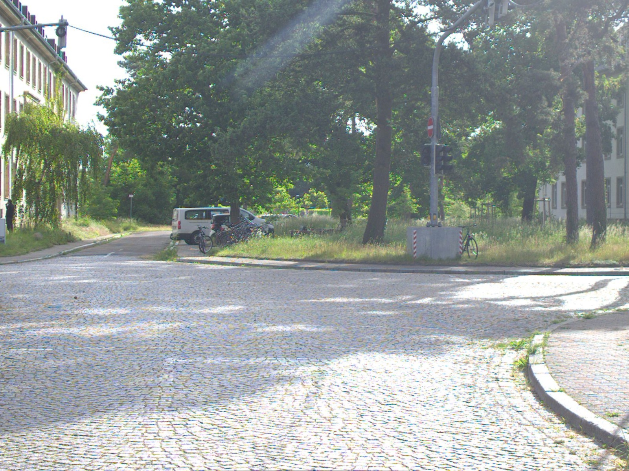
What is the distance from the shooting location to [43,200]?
67.8m

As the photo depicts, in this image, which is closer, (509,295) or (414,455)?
(414,455)

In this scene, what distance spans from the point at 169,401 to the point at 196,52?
4810 cm

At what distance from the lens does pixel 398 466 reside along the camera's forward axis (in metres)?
8.37

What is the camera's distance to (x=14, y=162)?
230 feet

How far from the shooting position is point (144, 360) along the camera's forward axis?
14.0 m

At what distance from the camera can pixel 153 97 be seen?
191 feet

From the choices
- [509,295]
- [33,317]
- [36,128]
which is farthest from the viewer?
[36,128]

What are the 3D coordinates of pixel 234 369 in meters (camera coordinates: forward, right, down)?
(12.98, -0.77, 1.28)

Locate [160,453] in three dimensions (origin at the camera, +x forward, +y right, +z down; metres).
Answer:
(8.56, -0.98, 1.38)

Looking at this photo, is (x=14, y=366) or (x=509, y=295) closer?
(x=14, y=366)

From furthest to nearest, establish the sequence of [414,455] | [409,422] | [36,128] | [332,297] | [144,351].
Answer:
[36,128]
[332,297]
[144,351]
[409,422]
[414,455]

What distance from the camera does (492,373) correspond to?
45.1 feet

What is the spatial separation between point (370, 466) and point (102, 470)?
1.64 metres

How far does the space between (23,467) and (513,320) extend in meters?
12.7

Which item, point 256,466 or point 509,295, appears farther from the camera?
point 509,295

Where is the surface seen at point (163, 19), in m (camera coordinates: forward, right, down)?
(57.70, -6.49, -9.24)

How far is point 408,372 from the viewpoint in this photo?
44.1 ft

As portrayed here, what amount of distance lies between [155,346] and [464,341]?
3.89 meters

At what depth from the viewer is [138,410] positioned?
1039 cm

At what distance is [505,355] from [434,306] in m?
6.90

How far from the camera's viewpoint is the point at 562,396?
11.3 metres

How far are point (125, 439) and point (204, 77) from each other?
158 ft
